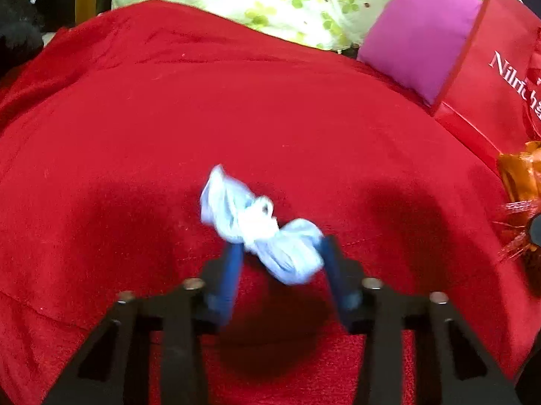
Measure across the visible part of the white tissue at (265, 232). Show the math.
Actual size: about 7.2 cm
Opposite edges: (201, 192), (321, 267)
Apparent size = sqrt((321 - 201)^2 + (267 - 192)^2) = 142 px
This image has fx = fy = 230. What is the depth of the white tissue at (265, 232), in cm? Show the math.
Depth = focal length * actual size / apparent size = 230 * 7.2 / 142 = 11.7 cm
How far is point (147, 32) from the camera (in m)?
0.31
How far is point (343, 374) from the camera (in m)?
0.08
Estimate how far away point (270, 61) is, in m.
0.34
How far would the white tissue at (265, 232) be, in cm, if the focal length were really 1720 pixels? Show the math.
Depth = focal length * actual size / apparent size = 1720 * 7.2 / 142 = 87.2 cm
